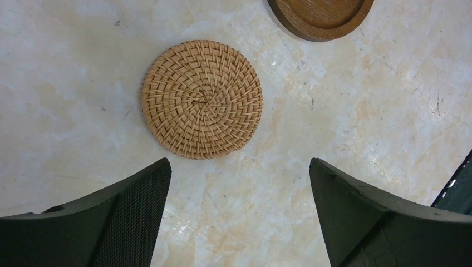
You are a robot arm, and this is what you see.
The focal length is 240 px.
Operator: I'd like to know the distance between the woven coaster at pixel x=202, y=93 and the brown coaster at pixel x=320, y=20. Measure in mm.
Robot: It's about 122 mm.
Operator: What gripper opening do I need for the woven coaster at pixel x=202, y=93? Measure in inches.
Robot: 3.9 in
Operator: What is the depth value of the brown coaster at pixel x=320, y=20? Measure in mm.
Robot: It's roughly 210 mm from the lens.
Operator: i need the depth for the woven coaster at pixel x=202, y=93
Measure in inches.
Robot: It's roughly 7.7 in from the lens.
